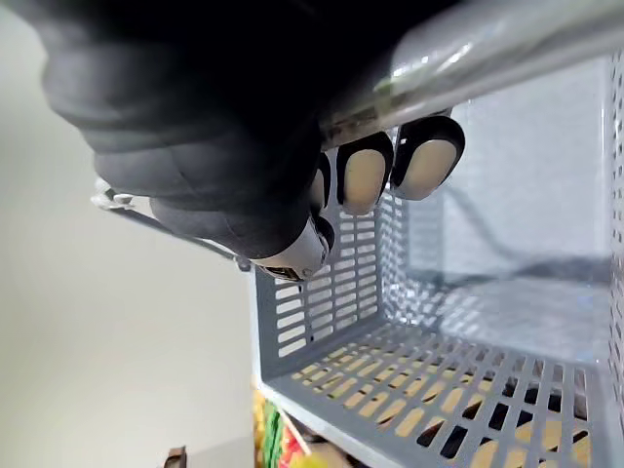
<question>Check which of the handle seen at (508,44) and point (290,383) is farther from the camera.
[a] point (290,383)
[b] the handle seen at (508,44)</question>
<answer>a</answer>
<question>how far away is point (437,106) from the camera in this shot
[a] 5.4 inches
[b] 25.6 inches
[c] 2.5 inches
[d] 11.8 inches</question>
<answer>c</answer>
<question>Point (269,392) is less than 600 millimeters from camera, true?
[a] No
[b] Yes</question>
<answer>b</answer>
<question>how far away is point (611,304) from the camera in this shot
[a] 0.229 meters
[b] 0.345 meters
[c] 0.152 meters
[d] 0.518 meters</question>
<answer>a</answer>
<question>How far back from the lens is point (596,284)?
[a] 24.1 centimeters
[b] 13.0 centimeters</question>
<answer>a</answer>
